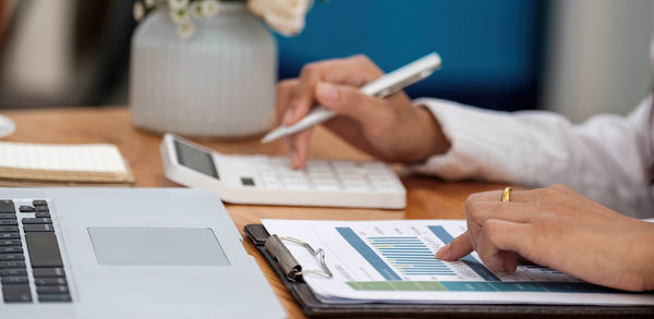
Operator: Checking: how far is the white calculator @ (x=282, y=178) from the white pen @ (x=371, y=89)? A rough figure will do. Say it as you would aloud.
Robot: eleven centimetres
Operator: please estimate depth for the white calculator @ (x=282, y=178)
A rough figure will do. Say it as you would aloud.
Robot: one hundred four centimetres
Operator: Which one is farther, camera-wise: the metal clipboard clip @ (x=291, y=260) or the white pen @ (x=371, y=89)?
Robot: the white pen
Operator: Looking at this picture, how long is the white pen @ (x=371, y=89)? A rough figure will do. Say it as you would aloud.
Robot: fifteen centimetres
